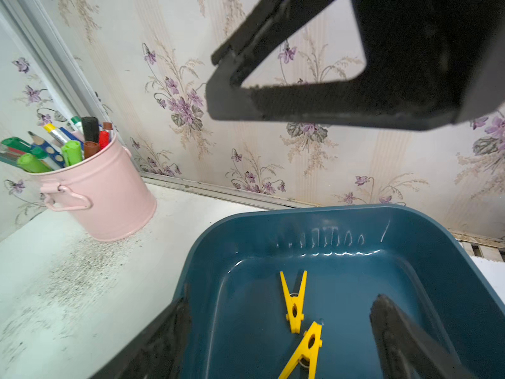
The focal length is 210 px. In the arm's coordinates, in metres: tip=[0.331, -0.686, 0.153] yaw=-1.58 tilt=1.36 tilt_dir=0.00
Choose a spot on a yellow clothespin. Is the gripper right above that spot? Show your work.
Yellow clothespin: pixel (294, 302)
Going straight down, the gripper lands: below the picture
Gap right in the picture ≈ 0.004 m
Gap up in the picture ≈ 0.053 m
Picture right, in the arm's axes = (cos(yaw), sin(yaw)) = (cos(-1.58), sin(-1.58)) = (-0.009, -1.000)
Picture up, in the arm's axes = (-sin(yaw), cos(yaw)) = (1.000, -0.009)
Move = gap right * picture right + gap up * picture up = 0.004 * (-0.009, -1.000) + 0.053 * (1.000, -0.009) = (0.053, -0.004) m
New position = tip + move = (0.331, -0.686) + (0.053, -0.004) = (0.384, -0.690) m
Distance to move = sqrt(0.053^2 + (-0.004)^2) = 0.053 m
Lined up (within 0.02 m)? 0.053 >= 0.02, so no
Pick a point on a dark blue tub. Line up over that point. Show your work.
Dark blue tub: pixel (368, 250)
Going straight down, the gripper lands: below the picture
Gap right in the picture ≈ 0.092 m
Gap up in the picture ≈ 0.106 m
Picture right, in the arm's axes = (cos(yaw), sin(yaw)) = (cos(-1.58), sin(-1.58)) = (-0.009, -1.000)
Picture up, in the arm's axes = (-sin(yaw), cos(yaw)) = (1.000, -0.009)
Move = gap right * picture right + gap up * picture up = 0.092 * (-0.009, -1.000) + 0.106 * (1.000, -0.009) = (0.105, -0.093) m
New position = tip + move = (0.331, -0.686) + (0.105, -0.093) = (0.436, -0.779) m
Distance to move = sqrt(0.105^2 + (-0.093)^2) = 0.140 m
Already lined up (within 0.02 m)? 0.140 >= 0.02, so no
